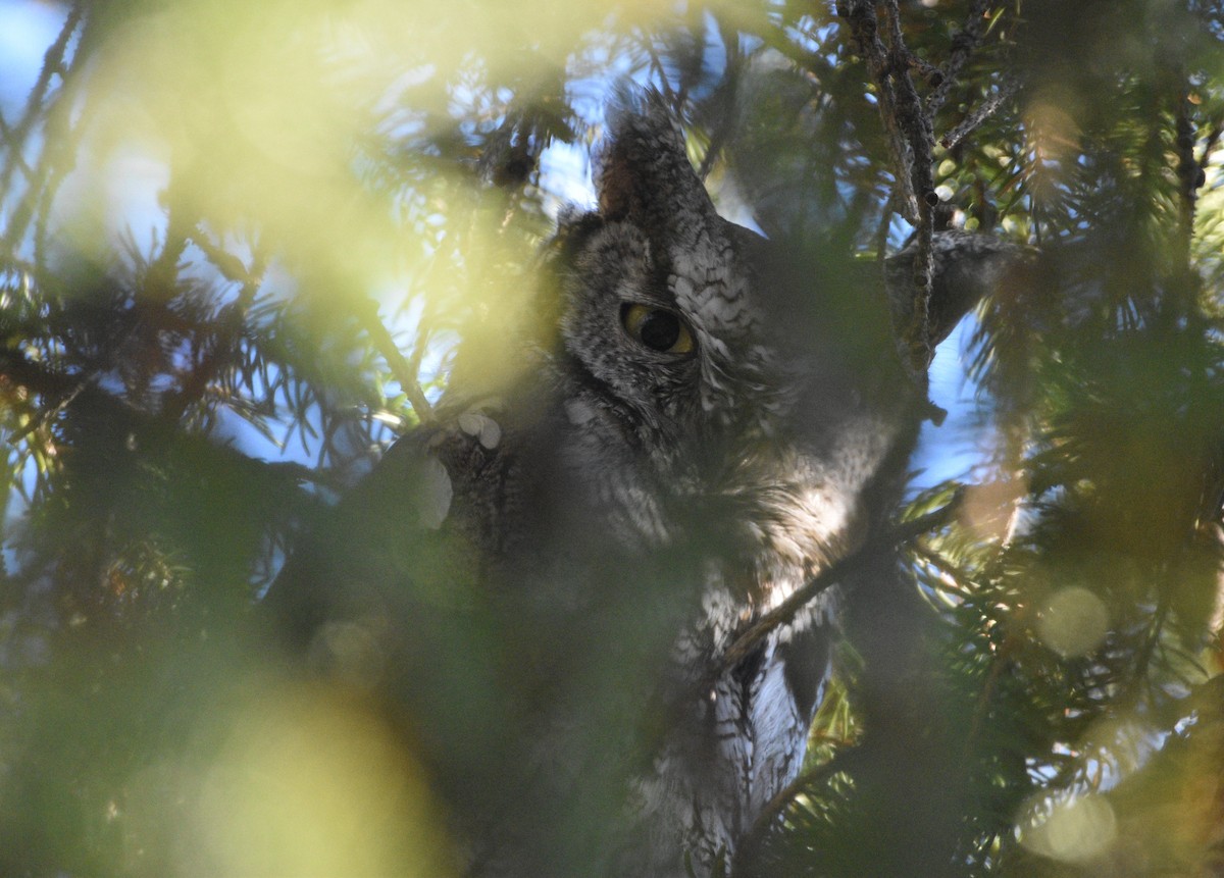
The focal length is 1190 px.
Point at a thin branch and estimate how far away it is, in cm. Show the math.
Position in the image: (830, 580)
Edge pixels: (717, 665), (962, 492)
Apparent size = √((962 - 717)² + (665 - 492)²) = 300 px
Physical size ≈ 6.0 cm
Distance = focal length · physical size / apparent size = 1190 · 6.0 / 300 = 23.8 cm
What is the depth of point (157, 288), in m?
0.246
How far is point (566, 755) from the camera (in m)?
0.254
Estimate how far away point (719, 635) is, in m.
0.269
